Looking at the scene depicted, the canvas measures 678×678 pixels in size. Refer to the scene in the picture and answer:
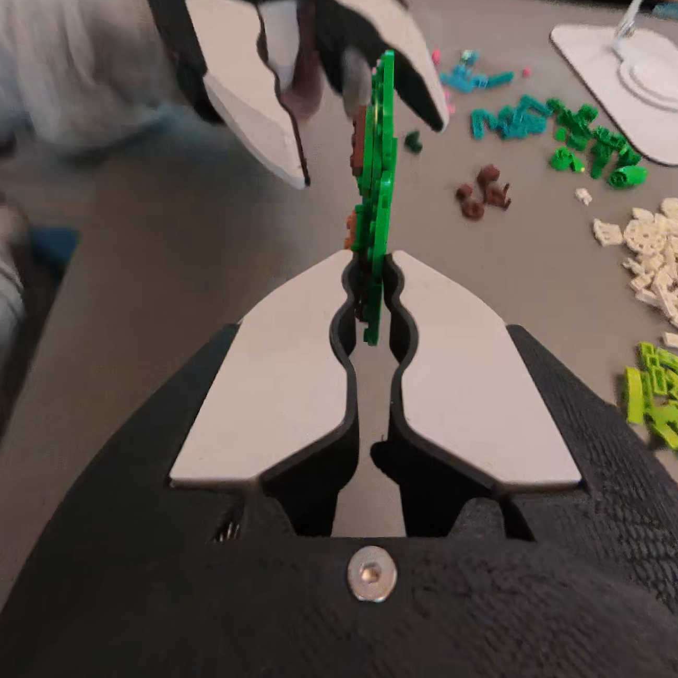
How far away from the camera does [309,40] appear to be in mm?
200

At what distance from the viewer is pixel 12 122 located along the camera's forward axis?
0.275m

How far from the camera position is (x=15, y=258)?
24.5 centimetres

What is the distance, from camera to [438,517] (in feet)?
0.690

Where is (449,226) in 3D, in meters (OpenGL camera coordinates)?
(0.081, 0.081, -0.286)

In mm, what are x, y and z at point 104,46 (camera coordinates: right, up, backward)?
(-138, 175, -243)

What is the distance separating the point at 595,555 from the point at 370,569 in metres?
0.030

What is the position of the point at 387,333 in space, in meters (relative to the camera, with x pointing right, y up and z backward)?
(0.031, 0.005, -0.248)

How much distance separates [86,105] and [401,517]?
30.5cm

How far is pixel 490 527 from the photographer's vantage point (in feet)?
0.197

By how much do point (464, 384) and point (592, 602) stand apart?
38mm

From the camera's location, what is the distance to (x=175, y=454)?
0.242 ft

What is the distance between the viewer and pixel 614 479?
64 millimetres

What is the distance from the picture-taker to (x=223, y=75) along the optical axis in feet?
0.499

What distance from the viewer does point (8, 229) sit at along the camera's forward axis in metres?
0.238
